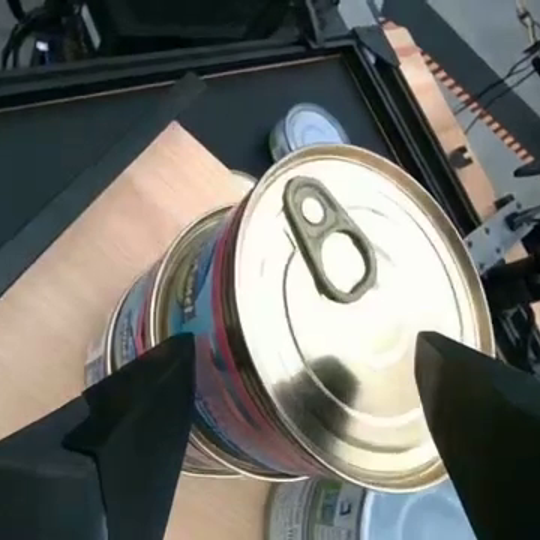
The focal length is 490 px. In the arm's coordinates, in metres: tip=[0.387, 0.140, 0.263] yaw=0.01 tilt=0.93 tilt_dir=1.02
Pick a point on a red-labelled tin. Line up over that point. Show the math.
Red-labelled tin: pixel (350, 323)
Going straight down, the gripper lands at: (300, 360)
Offset right in the image: about 0.014 m
Offset up in the image: about 0.010 m
Image right, in the arm's axes = (cos(yaw), sin(yaw)) = (cos(0.01), sin(0.01)) = (1.000, 0.010)
Image up, in the arm's axes = (-sin(yaw), cos(yaw)) = (-0.010, 1.000)
Move = offset right * image right + offset up * image up = 0.014 * (1.000, 0.010) + 0.010 * (-0.010, 1.000) = (0.014, 0.010) m
Target = tip + move = (0.387, 0.140) + (0.014, 0.010) = (0.401, 0.150) m
Length of the move = sqrt(0.014^2 + 0.010^2) = 0.017 m
Lined up to begin with (within 0.02 m)? 0.017 < 0.02, so yes
